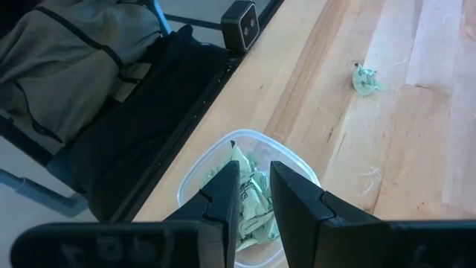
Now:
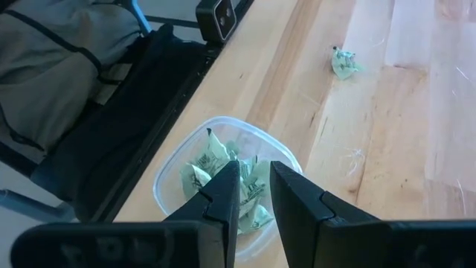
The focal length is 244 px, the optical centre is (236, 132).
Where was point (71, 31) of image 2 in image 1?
[95, 29]
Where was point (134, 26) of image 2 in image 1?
[155, 26]
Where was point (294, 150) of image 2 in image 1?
[311, 164]
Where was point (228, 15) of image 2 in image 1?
[252, 25]
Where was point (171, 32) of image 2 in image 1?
[190, 34]
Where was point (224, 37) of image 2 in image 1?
[246, 47]
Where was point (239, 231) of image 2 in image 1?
[255, 241]
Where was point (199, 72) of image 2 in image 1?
[220, 79]
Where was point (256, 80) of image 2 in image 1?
[276, 91]
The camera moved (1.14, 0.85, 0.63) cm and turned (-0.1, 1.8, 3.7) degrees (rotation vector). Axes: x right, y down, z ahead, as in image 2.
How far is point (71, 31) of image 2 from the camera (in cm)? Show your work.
Same point in image 1: (95, 29)
Lens distortion: small
Without the rotation = (95, 29) rotated by (0.1, -1.8, -3.7) degrees = (78, 36)
Shift in x = 78 − 71 = 7 px, too small to triangulate
Depth by eye ≈ 48.7 cm
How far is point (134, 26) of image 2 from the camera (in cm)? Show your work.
Same point in image 1: (155, 26)
Lens distortion: small
Without the rotation = (155, 26) rotated by (0.1, -1.8, -3.7) degrees = (140, 30)
Shift in x = 140 − 134 = 6 px, too small to triangulate
Depth by eye ≈ 61.0 cm
